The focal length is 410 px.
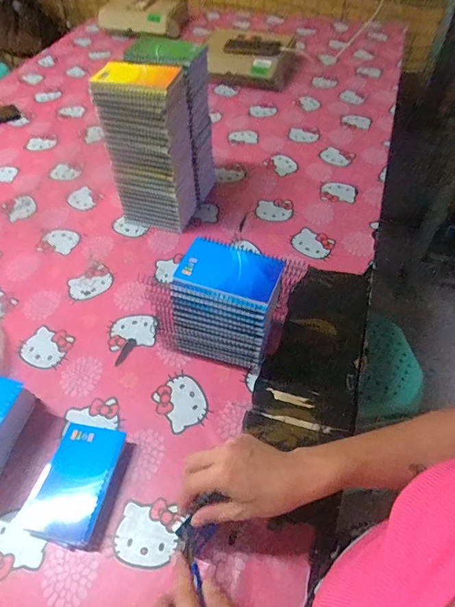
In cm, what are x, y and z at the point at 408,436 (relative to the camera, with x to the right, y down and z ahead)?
(19.5, 14.2, 43.8)

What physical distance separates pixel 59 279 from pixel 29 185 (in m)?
0.36

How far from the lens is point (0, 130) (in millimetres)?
1136

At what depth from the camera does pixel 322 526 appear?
1.629 feet

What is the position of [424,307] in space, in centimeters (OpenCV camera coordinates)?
(94.5, 2.1, 196.0)

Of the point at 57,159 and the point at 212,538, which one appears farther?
the point at 57,159

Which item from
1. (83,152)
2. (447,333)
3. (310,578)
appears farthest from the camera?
(447,333)

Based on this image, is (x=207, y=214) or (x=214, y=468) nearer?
(x=214, y=468)

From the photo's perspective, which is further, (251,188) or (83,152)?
(83,152)

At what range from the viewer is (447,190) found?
6.903 feet

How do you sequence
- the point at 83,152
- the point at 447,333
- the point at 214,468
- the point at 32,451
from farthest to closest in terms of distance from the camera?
the point at 447,333 → the point at 83,152 → the point at 32,451 → the point at 214,468

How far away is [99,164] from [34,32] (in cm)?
165.9

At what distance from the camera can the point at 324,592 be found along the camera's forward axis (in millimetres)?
379

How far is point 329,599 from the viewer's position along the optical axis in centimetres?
36.6

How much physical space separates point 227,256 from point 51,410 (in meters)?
0.35

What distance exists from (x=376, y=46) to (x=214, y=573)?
186.6 centimetres

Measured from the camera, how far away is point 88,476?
0.53m

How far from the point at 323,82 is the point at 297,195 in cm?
61.1

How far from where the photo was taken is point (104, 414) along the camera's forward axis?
0.60 meters

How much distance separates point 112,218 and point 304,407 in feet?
1.87

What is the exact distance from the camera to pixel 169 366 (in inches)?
25.57

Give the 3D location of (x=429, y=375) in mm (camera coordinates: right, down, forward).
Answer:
(831, 294, 1678)

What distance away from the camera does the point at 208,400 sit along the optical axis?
61.3 centimetres
